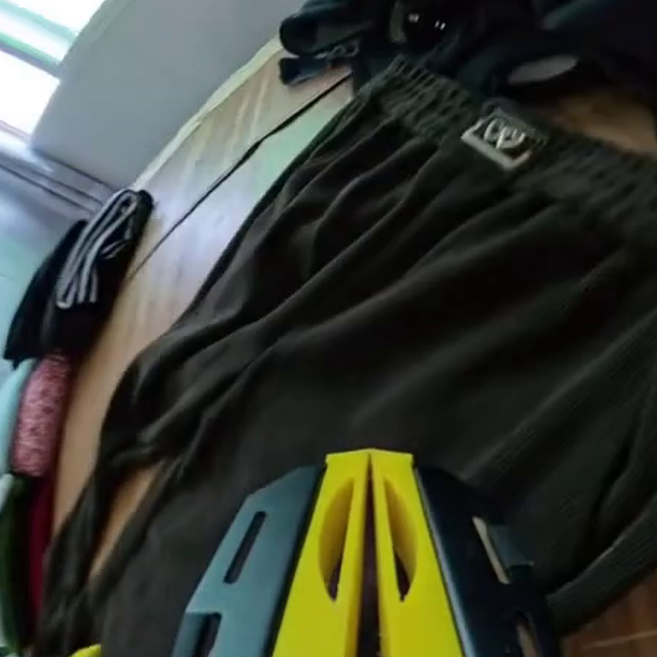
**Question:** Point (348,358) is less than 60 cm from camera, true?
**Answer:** Yes.

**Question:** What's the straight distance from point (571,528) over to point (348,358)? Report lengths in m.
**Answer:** 0.163 m.

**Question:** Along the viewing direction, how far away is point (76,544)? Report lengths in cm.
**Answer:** 45.7 cm.

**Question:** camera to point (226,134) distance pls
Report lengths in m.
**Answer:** 0.851 m.

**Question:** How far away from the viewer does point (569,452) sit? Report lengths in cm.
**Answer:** 14.7 cm.

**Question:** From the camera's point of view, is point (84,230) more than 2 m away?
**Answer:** No.

